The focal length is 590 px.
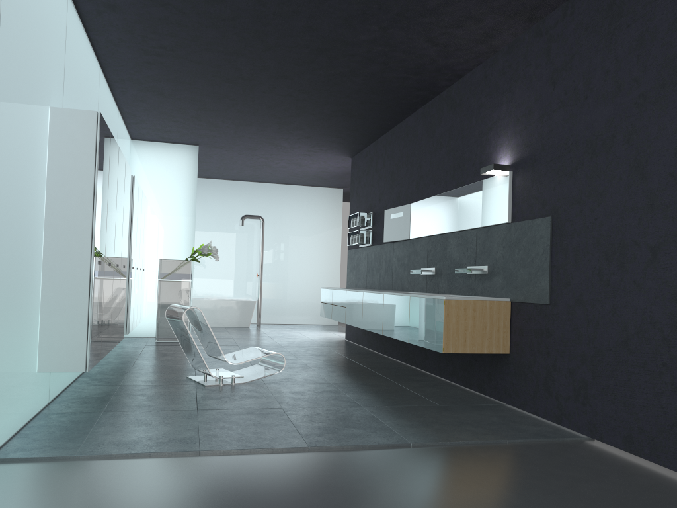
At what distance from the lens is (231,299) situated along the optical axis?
15130 mm

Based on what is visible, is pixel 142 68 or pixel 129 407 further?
pixel 142 68

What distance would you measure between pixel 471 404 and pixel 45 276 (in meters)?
4.14

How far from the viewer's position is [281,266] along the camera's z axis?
1575 centimetres

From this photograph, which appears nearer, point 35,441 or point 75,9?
point 35,441

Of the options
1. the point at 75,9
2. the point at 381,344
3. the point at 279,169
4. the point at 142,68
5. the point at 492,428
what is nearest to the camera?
the point at 492,428

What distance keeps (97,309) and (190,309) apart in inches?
57.2

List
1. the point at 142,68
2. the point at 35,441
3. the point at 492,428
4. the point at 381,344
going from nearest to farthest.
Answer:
the point at 35,441 < the point at 492,428 < the point at 142,68 < the point at 381,344

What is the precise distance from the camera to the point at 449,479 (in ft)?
12.1

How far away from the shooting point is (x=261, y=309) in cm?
1488

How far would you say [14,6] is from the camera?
12.7 ft

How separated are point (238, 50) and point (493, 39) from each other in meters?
2.82

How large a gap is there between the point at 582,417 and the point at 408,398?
6.00ft

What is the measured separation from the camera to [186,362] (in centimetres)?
820

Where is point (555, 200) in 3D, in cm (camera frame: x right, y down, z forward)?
(197, -61, 533)

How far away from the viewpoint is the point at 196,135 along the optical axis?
10790 millimetres

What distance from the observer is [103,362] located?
786 cm

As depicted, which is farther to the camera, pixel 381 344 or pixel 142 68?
pixel 381 344

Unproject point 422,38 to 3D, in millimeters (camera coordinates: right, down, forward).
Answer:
(887, -2406, 6168)

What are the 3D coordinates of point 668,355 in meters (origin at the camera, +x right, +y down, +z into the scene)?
(2.25, 0.61, 4.00)

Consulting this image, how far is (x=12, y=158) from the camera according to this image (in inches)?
156

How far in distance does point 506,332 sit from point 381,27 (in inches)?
132

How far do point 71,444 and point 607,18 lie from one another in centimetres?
521
